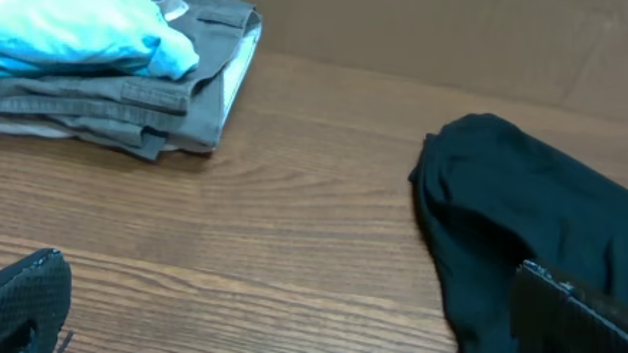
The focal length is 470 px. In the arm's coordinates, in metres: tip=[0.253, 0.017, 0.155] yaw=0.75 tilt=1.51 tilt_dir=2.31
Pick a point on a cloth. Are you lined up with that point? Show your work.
Cloth: pixel (26, 15)
Going straight down, the gripper lands: below the picture
Error right in the picture ≈ -0.182 m
Error up in the picture ≈ 0.255 m
Picture right, in the arm's axes = (cos(yaw), sin(yaw)) = (cos(0.75), sin(0.75)) = (0.732, 0.682)
Picture up, in the arm's axes = (-sin(yaw), cos(yaw)) = (-0.682, 0.732)
Move = error right · picture right + error up · picture up = -0.182 · (0.732, 0.682) + 0.255 · (-0.682, 0.732) = (-0.307, 0.063) m
Goal = tip + move = (0.253, 0.017) + (-0.307, 0.063) = (-0.054, 0.080) m
Distance to move = √((-0.307)² + 0.063²) = 0.313 m
Lined up (within 0.02 m)? 0.313 ≥ 0.02, so no
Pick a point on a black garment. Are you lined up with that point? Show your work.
Black garment: pixel (516, 204)
Going straight down, the gripper lands: below the picture
Error right in the picture ≈ 0.211 m
Error up in the picture ≈ 0.222 m
Picture right, in the arm's axes = (cos(yaw), sin(yaw)) = (cos(0.75), sin(0.75)) = (0.732, 0.682)
Picture up, in the arm's axes = (-sin(yaw), cos(yaw)) = (-0.682, 0.732)
Move = error right · picture right + error up · picture up = 0.211 · (0.732, 0.682) + 0.222 · (-0.682, 0.732) = (0.003, 0.306) m
Goal = tip + move = (0.253, 0.017) + (0.003, 0.306) = (0.256, 0.323) m
Distance to move = √(0.003² + 0.306²) = 0.306 m
Lined up (within 0.02 m)? 0.306 ≥ 0.02, so no
